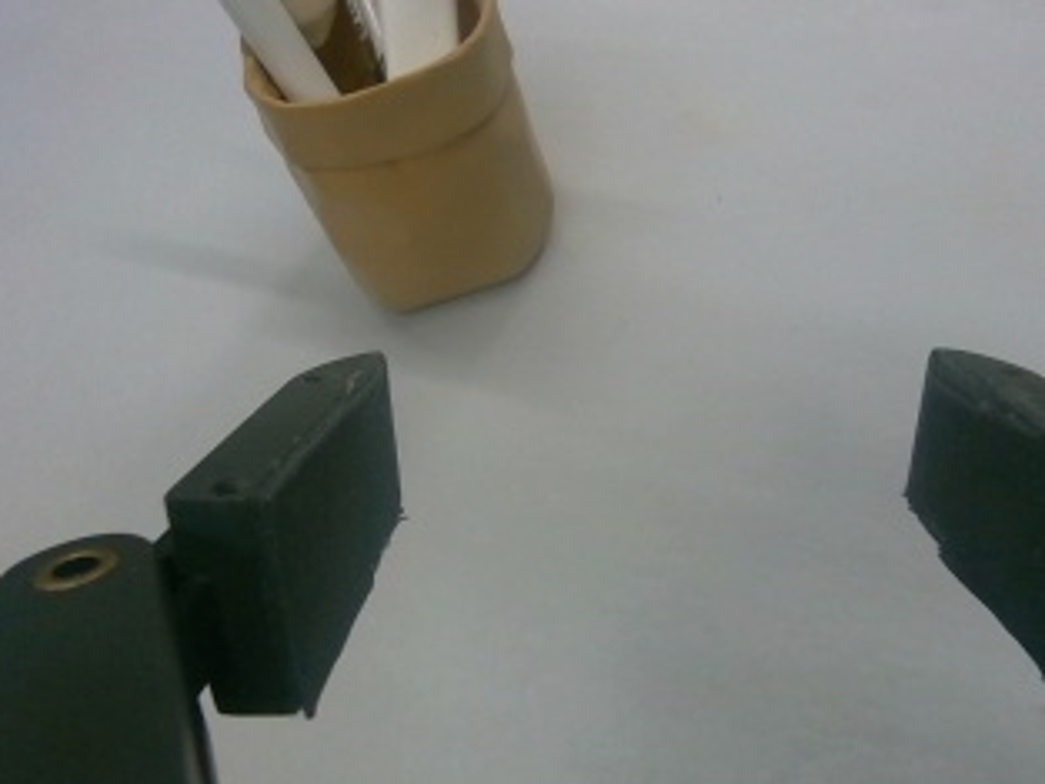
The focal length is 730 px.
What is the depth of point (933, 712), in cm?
14.9
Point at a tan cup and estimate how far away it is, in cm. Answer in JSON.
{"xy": [415, 161], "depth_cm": 18.0}
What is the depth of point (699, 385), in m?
0.200
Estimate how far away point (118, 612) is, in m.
0.060
